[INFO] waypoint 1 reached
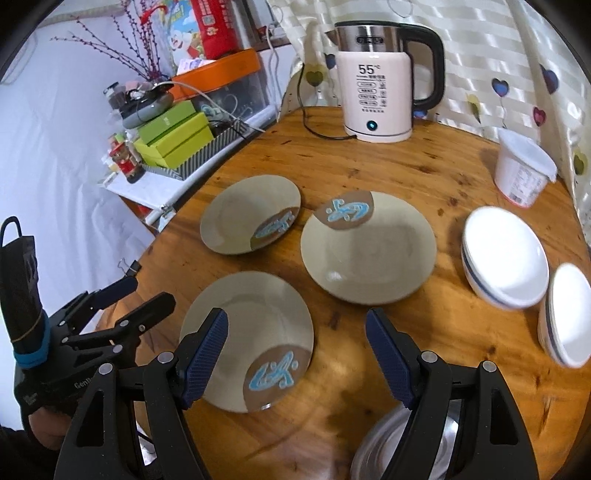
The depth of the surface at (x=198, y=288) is 27.1 cm.
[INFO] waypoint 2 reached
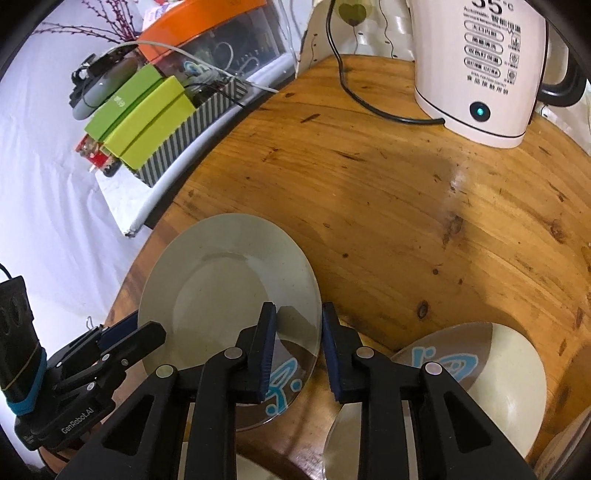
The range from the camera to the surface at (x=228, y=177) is 22.0 cm.
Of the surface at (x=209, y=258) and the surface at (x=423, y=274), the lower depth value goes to the surface at (x=423, y=274).
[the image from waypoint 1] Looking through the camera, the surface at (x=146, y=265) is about 32.2 cm away.
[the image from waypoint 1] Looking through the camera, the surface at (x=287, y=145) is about 42.4 cm away.
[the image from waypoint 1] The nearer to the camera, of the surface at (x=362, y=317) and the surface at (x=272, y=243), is the surface at (x=362, y=317).
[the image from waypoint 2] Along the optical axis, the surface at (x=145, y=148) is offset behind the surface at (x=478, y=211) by 14.1 cm.
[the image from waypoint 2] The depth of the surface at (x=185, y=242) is 16.3 cm.
